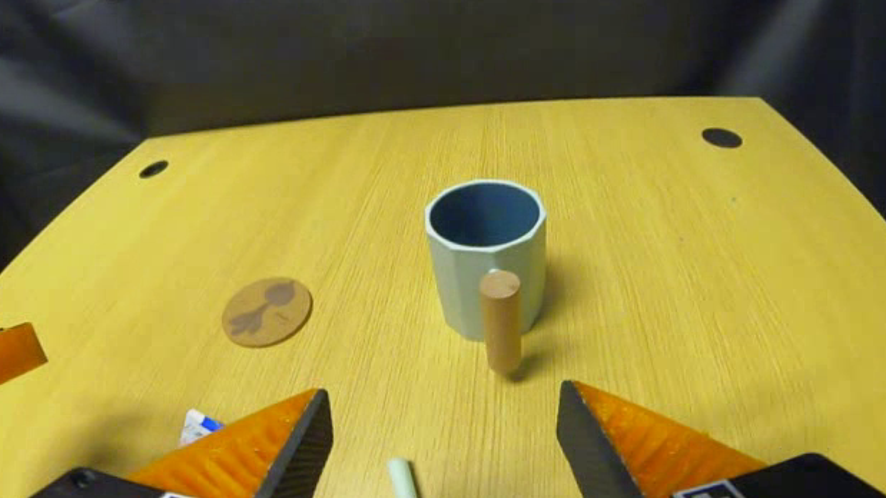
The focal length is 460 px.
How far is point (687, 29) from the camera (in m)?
0.597
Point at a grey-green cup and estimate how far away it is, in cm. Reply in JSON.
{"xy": [487, 258], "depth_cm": 27.1}
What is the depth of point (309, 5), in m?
0.622
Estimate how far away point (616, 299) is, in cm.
33.5
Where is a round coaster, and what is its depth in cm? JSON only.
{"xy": [266, 311], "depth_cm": 37.2}
